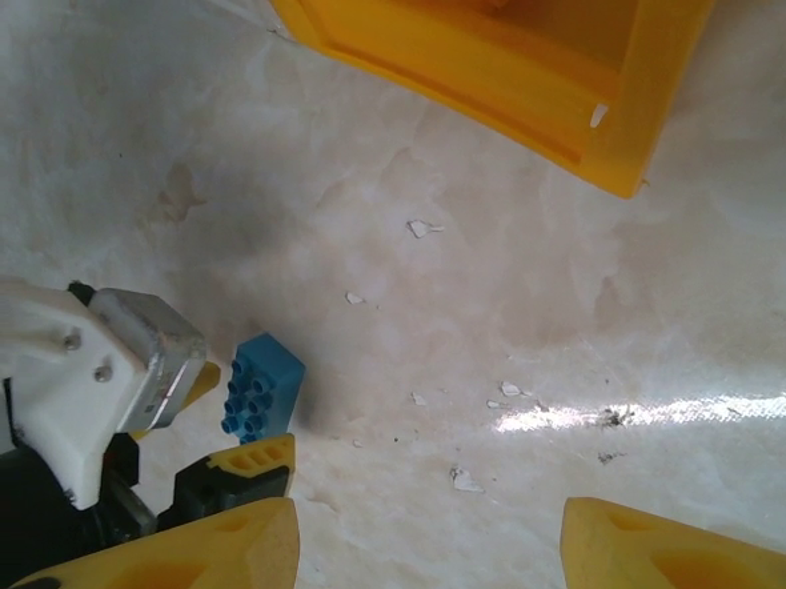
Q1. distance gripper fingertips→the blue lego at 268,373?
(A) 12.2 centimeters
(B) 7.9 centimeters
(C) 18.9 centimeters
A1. C

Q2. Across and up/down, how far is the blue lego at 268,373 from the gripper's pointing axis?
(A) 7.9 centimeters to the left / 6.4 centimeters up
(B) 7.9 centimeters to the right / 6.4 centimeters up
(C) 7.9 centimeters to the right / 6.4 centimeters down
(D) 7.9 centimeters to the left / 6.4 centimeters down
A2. D

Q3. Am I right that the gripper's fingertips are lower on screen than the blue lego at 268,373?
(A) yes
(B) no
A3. A

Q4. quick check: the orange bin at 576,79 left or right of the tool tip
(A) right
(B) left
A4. A

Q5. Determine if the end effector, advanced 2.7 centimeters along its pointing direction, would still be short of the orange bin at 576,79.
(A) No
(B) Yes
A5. B

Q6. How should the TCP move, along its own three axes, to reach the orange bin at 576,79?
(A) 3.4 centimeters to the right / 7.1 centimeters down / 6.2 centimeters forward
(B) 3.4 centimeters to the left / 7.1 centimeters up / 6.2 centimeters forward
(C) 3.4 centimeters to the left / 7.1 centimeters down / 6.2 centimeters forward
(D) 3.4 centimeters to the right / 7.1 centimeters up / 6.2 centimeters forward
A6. D

